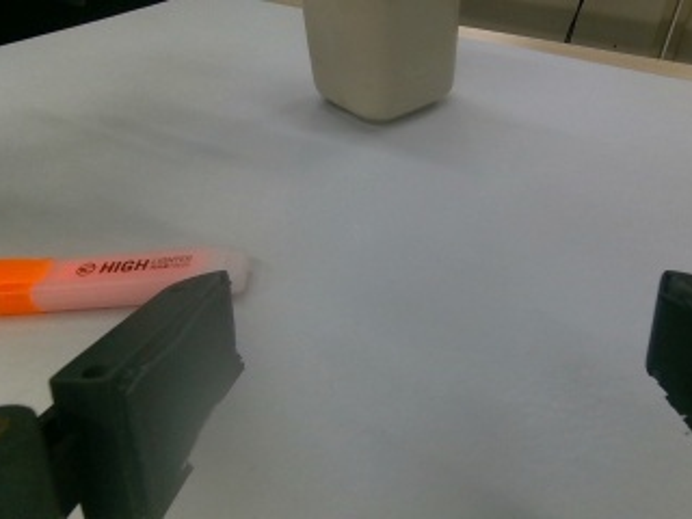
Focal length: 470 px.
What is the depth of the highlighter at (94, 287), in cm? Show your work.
Actual size ≈ 2.0 cm
Edges: (93, 258), (96, 306)
Apparent size = √((96 - 93)² + (306 - 258)²) = 48 px
Distance from the camera = focal length · actual size / apparent size = 470 · 2.0 / 48 = 19.6 cm
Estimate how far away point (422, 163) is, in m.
0.276
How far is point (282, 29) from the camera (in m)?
0.467
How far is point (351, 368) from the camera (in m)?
0.174
